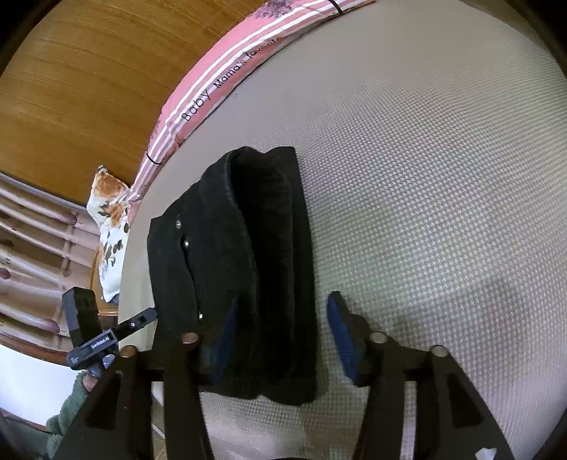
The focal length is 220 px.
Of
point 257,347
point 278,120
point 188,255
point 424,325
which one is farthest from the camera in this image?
point 278,120

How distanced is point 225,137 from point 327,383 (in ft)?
1.12

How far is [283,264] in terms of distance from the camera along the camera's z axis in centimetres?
13.1

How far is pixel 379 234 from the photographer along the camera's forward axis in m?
0.12

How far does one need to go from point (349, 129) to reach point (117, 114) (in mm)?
791

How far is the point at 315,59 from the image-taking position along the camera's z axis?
22.2cm

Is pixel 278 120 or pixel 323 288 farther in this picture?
pixel 278 120

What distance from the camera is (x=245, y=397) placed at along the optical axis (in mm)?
116

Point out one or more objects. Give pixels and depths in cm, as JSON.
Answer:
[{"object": "pink striped pillow", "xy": [220, 78], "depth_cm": 33.1}]

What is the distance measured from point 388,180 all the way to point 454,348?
107 millimetres

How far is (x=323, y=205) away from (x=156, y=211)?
46.6cm

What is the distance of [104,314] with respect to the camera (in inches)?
32.03

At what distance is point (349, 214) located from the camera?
139mm

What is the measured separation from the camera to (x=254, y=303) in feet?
0.38

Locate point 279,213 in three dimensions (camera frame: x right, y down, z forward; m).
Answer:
(-0.002, -0.018, 0.141)

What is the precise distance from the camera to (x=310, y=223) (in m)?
0.16

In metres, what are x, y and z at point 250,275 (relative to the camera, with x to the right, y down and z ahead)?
(-0.017, 0.019, 0.119)

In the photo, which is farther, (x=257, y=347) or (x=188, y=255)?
(x=188, y=255)
